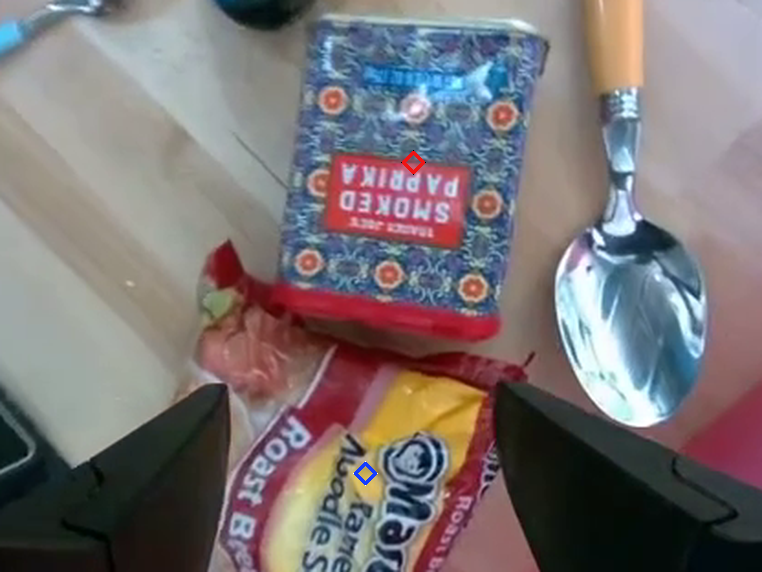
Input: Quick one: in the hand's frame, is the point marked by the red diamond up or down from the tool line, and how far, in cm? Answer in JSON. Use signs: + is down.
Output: {"down_cm": -3.8}
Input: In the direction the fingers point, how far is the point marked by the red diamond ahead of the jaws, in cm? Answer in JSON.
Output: {"value_cm": 6.7}
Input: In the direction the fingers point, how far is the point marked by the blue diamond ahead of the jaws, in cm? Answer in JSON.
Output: {"value_cm": 5.4}
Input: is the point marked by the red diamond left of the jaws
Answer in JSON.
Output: {"value": false}
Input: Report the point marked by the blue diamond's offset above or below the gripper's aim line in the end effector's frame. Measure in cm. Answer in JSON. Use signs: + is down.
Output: {"down_cm": 5.1}
